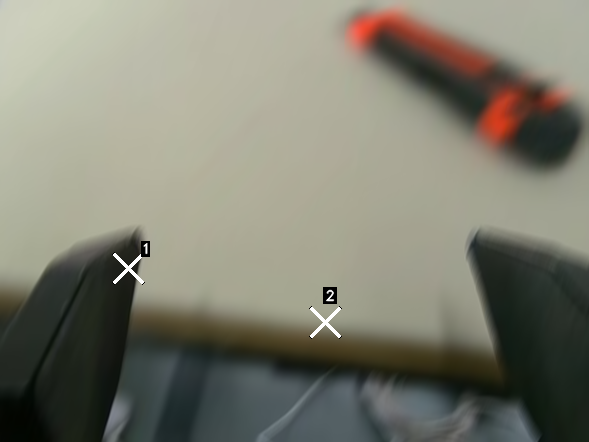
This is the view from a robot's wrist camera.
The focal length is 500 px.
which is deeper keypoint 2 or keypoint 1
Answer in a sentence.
Of keypoint 2 and keypoint 1, the more remote from the camera is keypoint 2.
